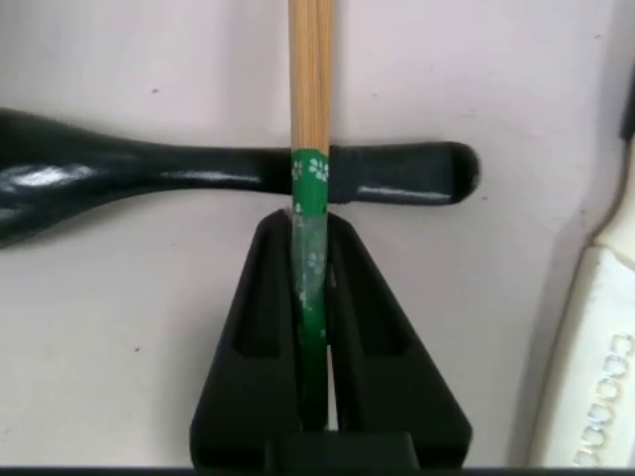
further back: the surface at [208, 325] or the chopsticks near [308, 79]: The surface at [208, 325]
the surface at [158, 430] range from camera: 11.8 centimeters
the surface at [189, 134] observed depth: 12.6 centimeters
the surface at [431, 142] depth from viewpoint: 14.1 centimeters
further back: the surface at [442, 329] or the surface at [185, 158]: The surface at [442, 329]
